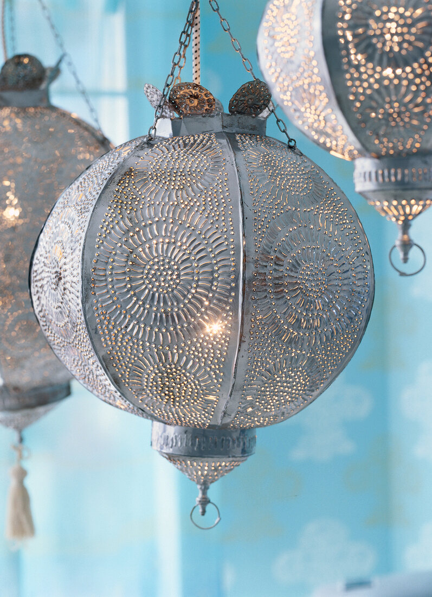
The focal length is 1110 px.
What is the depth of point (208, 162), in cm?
90.3
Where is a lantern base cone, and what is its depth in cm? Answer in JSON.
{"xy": [202, 454], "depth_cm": 95.2}
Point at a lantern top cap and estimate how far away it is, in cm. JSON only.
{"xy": [217, 124], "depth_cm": 95.7}
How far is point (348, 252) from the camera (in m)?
0.91
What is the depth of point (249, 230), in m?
0.87
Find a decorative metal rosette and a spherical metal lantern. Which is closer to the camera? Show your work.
Decorative metal rosette: at (192, 100), depth ≈ 95.5 cm
Spherical metal lantern: at (204, 285), depth ≈ 86.1 cm
Compare the depths: 86.1 < 95.5
Answer: spherical metal lantern
